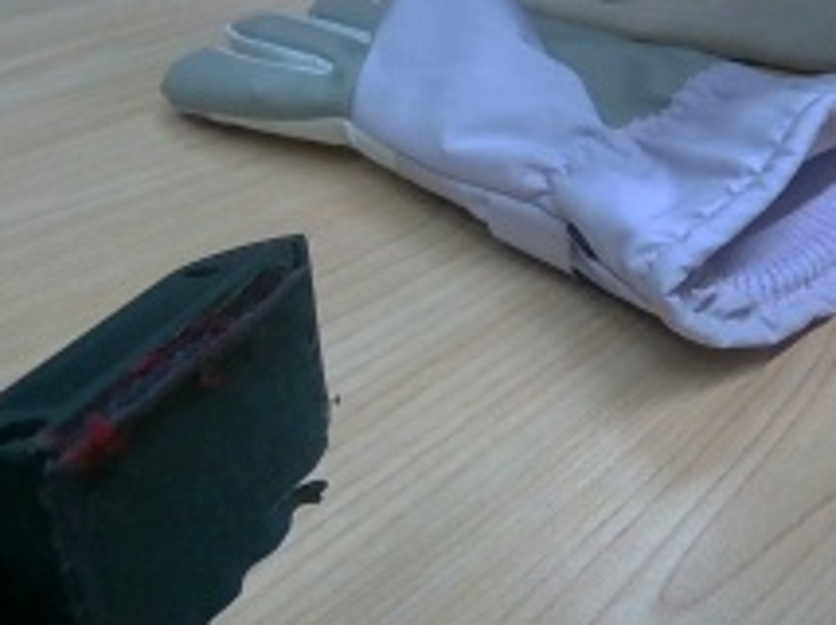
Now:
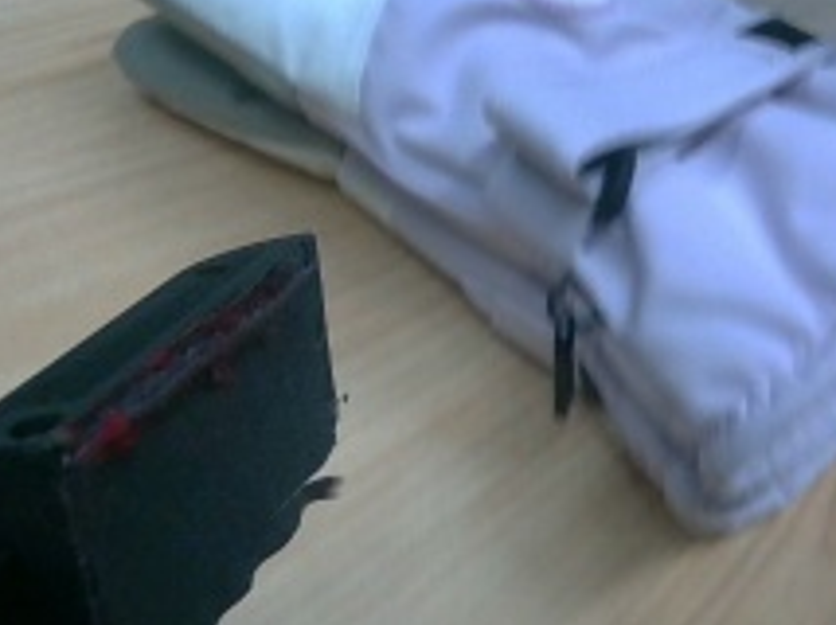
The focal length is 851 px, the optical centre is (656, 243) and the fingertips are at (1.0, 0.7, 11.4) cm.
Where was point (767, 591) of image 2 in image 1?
[794, 450]
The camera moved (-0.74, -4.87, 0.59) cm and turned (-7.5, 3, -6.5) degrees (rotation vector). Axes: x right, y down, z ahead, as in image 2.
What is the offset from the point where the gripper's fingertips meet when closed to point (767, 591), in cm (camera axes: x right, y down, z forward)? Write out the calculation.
Same point in image 1: (794, 450)
Lens distortion: small
Without the rotation = (794, 450) rotated by (7.5, -3, 6.5) degrees = (729, 346)
Shift in y = 346 - 591 = -245 px
Pixels from centre = 346 - 243 = 103 px
Depth = (focal length · move down - pixels from centre · move ahead) / shift = (851 · (-4.87) - 103 · 0.59) / (-245) = (-4144.37 - 60.77) / (-245) = -4205.14 / (-245) = 17.2 cm
Right of the camera = (x - centre x) · depth / focal length = (767 - 656) · 17.2 / 851 = 2.2 cm
Down from the camera = (y - centre y) · depth / focal length = (591 - 243) · 17.2 / 851 = 7.0 cm
Offset = (right, down, depth) - fingertips = (2.2, 7.0, 17.2) - (1.0, 0.7, 11.4) = (1.2, 6.3, 5.8) cm
Between the fingers? no
